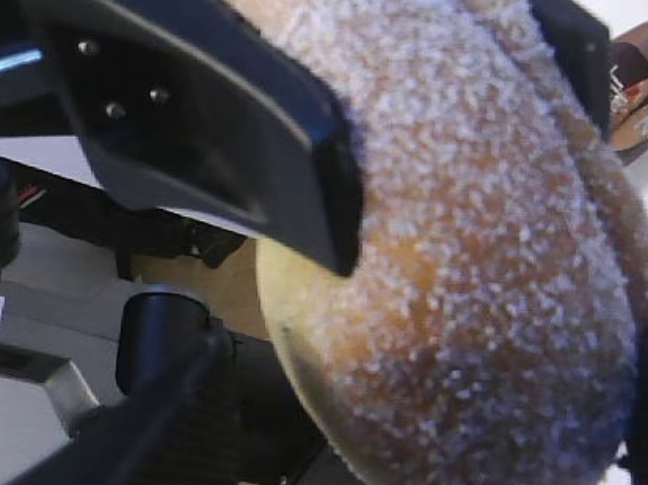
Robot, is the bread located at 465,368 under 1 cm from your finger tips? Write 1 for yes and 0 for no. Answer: 0
